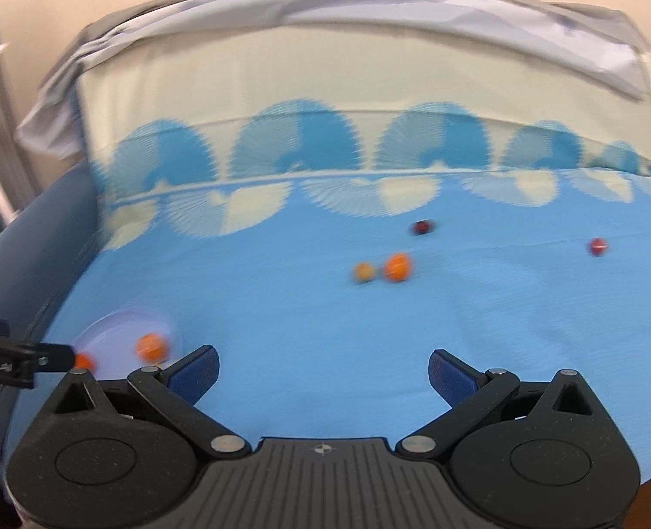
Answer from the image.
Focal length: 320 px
Identify the one closer to the camera: the point at column 315, row 479 or the point at column 514, row 356.
Answer: The point at column 315, row 479.
Identify the one closer to the camera: the point at column 380, row 148 or the point at column 447, row 418.
Answer: The point at column 447, row 418.
Identify the one closer to the camera: the point at column 280, row 219 or the point at column 574, row 326.
Answer: The point at column 574, row 326.
Please report the distance between the lens and the point at column 136, row 282. I need it in centimetres. A rough figure will do.
Answer: 49 centimeters.
